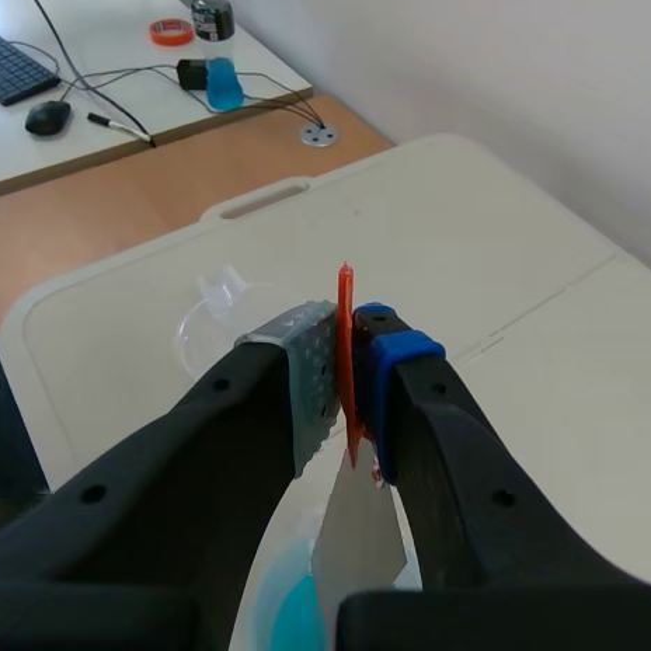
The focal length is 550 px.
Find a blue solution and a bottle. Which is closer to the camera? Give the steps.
Blue solution: at (225, 90), depth ≈ 104.5 cm
Bottle: at (212, 11), depth ≈ 92.0 cm
Depths: 92.0 < 104.5
Closer to the camera: bottle
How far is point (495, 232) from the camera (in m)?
0.58
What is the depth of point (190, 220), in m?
0.87
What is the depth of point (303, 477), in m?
0.40
